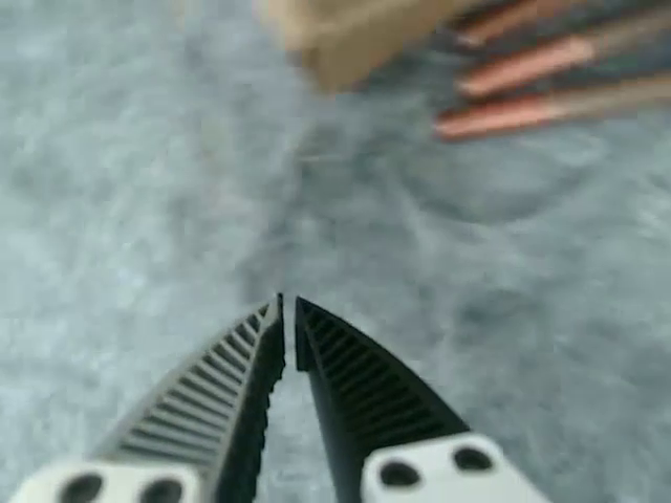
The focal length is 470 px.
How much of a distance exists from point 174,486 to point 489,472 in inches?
1.89

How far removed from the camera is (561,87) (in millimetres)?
127

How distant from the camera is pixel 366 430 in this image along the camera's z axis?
8.6 centimetres

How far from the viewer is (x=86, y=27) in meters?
0.148

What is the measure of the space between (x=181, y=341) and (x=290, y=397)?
40 mm

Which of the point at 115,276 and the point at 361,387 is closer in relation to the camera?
the point at 361,387

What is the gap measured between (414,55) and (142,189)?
0.305 ft

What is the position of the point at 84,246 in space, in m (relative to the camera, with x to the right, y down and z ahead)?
(-0.082, -0.002, 0.156)

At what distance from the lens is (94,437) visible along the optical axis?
0.163m

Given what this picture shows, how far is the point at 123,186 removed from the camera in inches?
5.98

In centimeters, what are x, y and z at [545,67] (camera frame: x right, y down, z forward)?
(5.5, -4.8, 12.4)

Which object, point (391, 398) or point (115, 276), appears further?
point (115, 276)

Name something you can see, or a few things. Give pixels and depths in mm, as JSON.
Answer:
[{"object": "bolts", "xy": [532, 66], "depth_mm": 124}]

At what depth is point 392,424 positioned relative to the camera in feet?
0.284

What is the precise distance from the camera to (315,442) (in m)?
0.152

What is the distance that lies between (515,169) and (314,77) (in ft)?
0.207

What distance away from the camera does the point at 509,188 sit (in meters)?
0.136

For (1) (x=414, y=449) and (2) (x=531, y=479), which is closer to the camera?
(1) (x=414, y=449)
